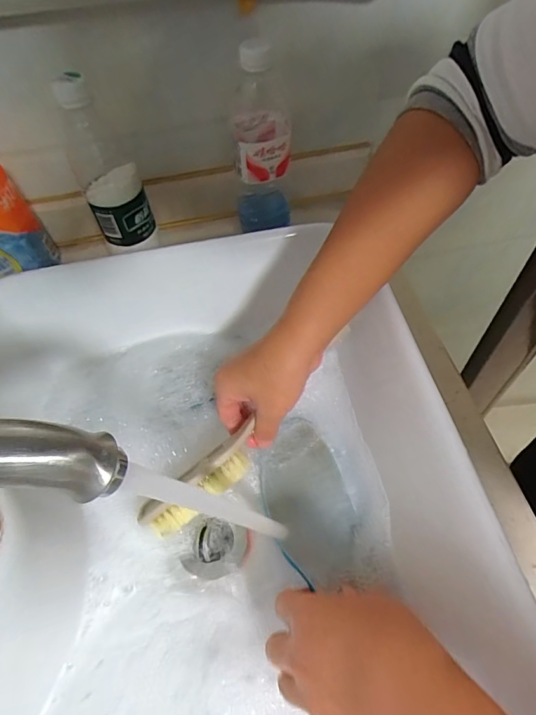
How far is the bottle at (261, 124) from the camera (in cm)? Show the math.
Edge pixels: (260, 38), (260, 231)
Physical span across the line of sight ≈ 22.0 cm
Span in pixels = 231 − 38 = 193 px
Focal length ≈ 420 px
Depth = focal length × physical span / span in pixels = 420 × 22.0 / 193 = 47.9 cm
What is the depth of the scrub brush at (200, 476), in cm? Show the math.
Edge pixels: (139, 523), (254, 427)
Physical span across the line of sight ≈ 12.1 cm
Span in pixels = √((254 − 139)² + (523 − 427)²) = 150 px
Depth = focal length × physical span / span in pixels = 420 × 12.1 / 150 = 33.9 cm
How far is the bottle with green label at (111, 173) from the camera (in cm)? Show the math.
Edge pixels: (59, 75), (142, 250)
Physical span across the line of sight ≈ 20.3 cm
Span in pixels = √((142 − 59)² + (250 − 75)²) = 194 px
Depth = focal length × physical span / span in pixels = 420 × 20.3 / 194 = 43.9 cm
